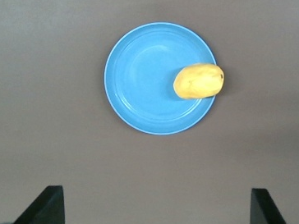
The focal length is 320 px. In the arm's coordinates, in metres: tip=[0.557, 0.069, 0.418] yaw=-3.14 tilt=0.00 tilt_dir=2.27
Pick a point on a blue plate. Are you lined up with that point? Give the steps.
Blue plate: pixel (146, 85)
Where the gripper would land: (172, 84)
Offset right in the picture ~ -0.047 m
Offset up in the picture ~ -0.002 m
Picture right, in the arm's axes = (cos(yaw), sin(yaw)) = (cos(-3.14), sin(-3.14)) = (-1.000, -0.002)
Picture up, in the arm's axes = (-sin(yaw), cos(yaw)) = (0.002, -1.000)
Move = offset right * picture right + offset up * picture up = -0.047 * (-1.000, -0.002) + (-0.002) * (0.002, -1.000) = (0.047, 0.002) m
Target = tip + move = (0.557, 0.069) + (0.047, 0.002) = (0.604, 0.071) m
Length of the move = sqrt(0.047**2 + 0.002**2) = 0.047 m
Lined up (within 0.02 m)? 0.047 >= 0.02, so no
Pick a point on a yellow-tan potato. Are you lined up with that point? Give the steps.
Yellow-tan potato: pixel (199, 80)
Where the gripper would land: (172, 84)
Offset right in the picture ~ 0.044 m
Offset up in the picture ~ 0.013 m
Picture right, in the arm's axes = (cos(yaw), sin(yaw)) = (cos(-3.14), sin(-3.14)) = (-1.000, -0.002)
Picture up, in the arm's axes = (-sin(yaw), cos(yaw)) = (0.002, -1.000)
Move = offset right * picture right + offset up * picture up = 0.044 * (-1.000, -0.002) + 0.013 * (0.002, -1.000) = (-0.044, -0.013) m
Target = tip + move = (0.557, 0.069) + (-0.044, -0.013) = (0.513, 0.056) m
Length of the move = sqrt((-0.044)**2 + (-0.013)**2) = 0.046 m
Lined up (within 0.02 m)? 0.046 >= 0.02, so no
